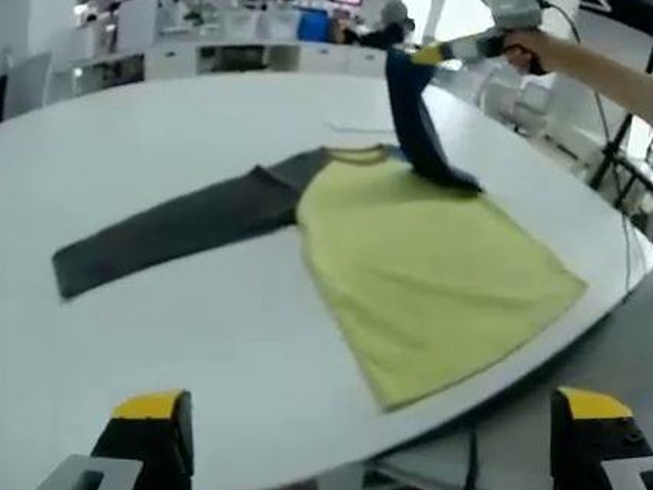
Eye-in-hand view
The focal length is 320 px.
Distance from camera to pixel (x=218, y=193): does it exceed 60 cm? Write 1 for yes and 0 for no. 0
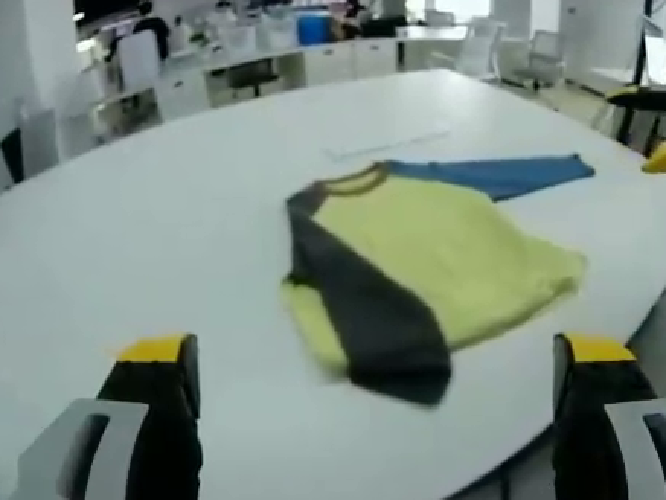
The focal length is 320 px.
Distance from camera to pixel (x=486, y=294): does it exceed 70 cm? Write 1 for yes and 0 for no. 0
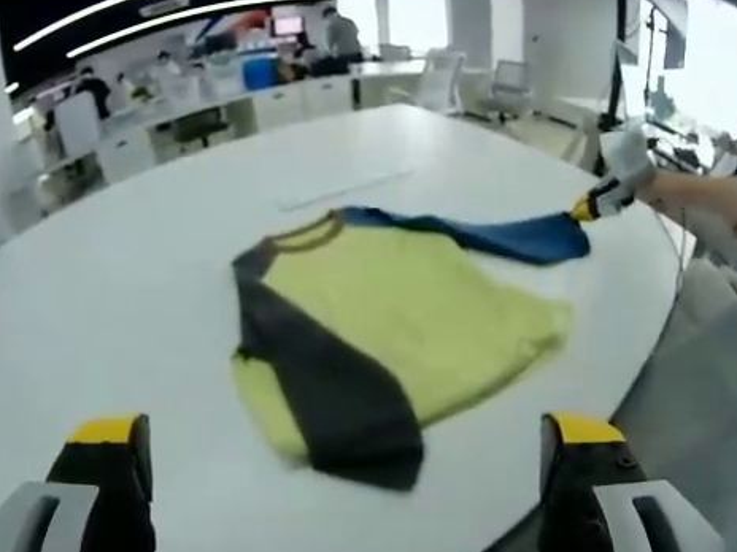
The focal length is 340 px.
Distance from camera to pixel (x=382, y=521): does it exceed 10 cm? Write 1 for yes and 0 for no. 1
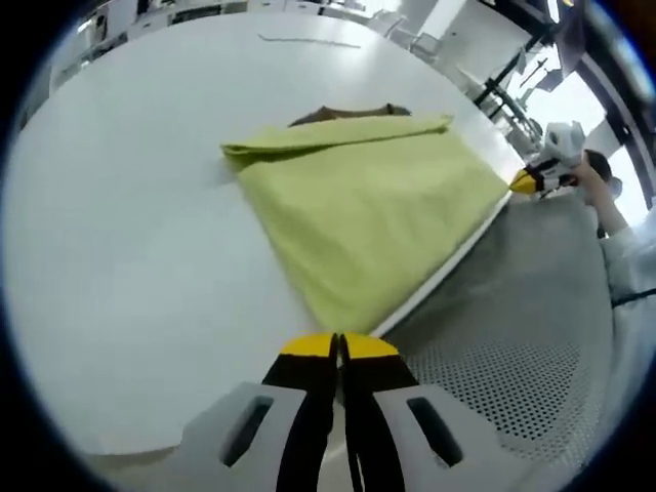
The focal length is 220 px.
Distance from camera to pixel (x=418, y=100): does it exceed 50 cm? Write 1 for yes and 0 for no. 0
